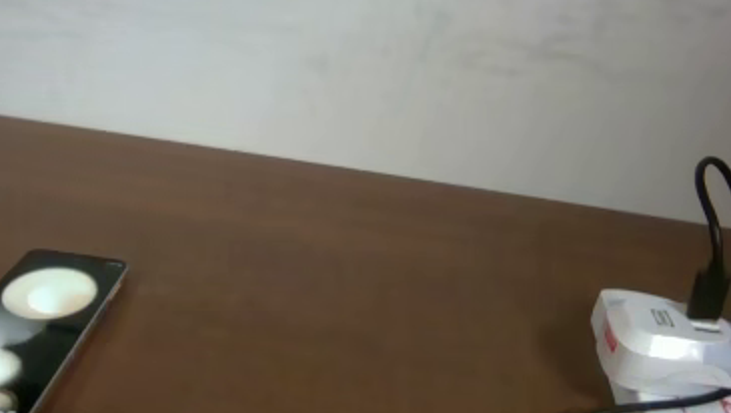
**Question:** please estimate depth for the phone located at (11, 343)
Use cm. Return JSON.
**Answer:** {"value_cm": 33.3}

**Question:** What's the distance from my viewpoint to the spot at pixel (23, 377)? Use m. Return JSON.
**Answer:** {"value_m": 0.313}

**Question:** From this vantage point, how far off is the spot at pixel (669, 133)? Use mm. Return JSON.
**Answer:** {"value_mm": 595}

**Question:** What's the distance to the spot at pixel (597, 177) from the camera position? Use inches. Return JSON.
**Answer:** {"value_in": 24.4}

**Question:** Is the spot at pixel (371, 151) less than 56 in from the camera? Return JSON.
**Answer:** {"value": true}

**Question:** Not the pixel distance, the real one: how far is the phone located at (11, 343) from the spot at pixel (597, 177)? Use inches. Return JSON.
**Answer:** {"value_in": 19.8}

